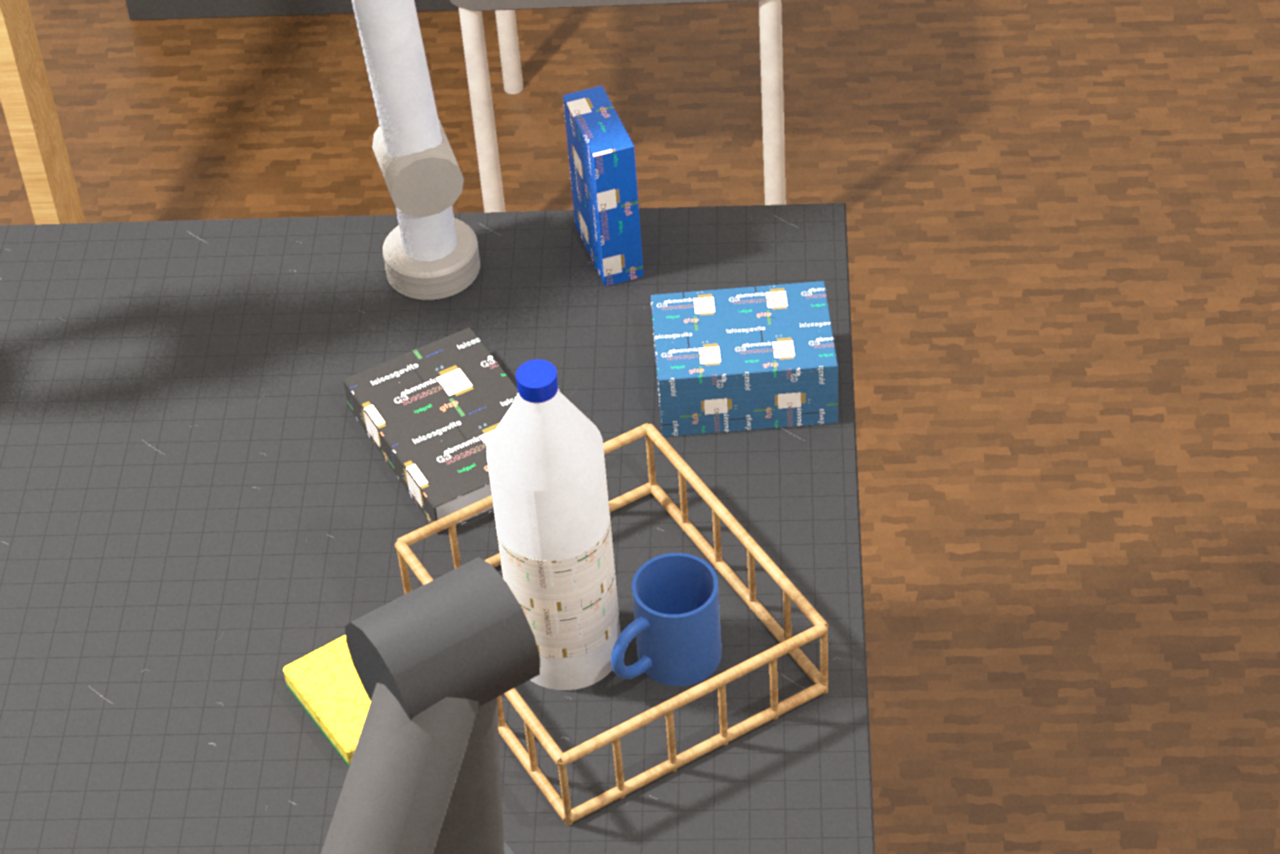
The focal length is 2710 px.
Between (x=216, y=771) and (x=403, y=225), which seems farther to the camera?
(x=403, y=225)

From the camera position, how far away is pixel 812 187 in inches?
150.00

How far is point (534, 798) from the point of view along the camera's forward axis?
2.103 m

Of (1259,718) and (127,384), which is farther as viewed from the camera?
(1259,718)

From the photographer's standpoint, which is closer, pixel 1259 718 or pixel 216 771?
pixel 216 771

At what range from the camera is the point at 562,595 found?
209.7 centimetres

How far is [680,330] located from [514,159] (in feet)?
5.148

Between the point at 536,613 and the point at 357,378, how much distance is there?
0.379 m

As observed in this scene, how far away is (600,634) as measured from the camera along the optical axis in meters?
2.148

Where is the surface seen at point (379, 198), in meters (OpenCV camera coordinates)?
(-0.369, -0.324, 3.846)

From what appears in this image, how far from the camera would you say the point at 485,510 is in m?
2.320

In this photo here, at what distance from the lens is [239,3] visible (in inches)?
163.28

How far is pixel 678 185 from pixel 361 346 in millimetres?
1413

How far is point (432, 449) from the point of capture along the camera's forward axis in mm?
2330

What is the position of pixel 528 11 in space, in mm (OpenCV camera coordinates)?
(-170, -634, 4139)

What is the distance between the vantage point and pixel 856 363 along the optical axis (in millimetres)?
3554

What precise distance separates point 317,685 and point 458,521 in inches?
6.91
